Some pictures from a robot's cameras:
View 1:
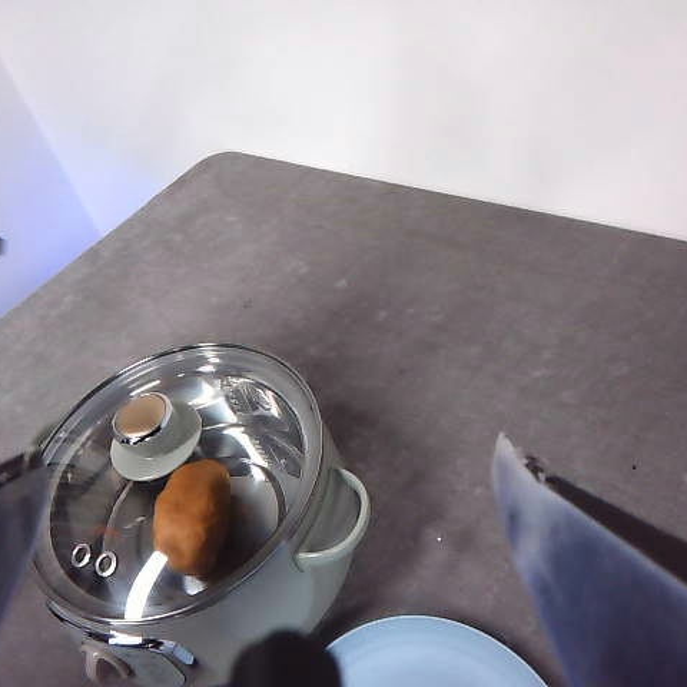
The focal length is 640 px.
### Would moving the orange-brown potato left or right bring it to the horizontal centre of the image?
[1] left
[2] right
[2] right

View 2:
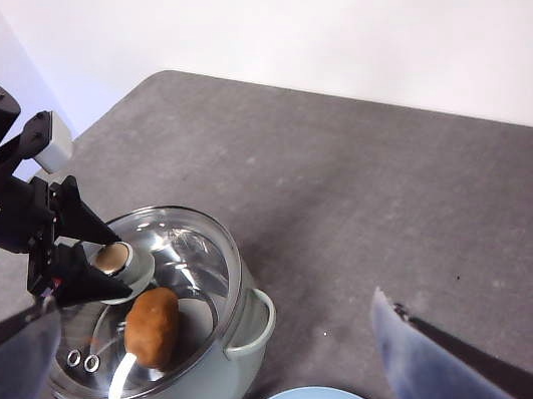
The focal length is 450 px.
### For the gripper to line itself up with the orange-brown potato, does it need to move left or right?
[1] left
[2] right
[1] left

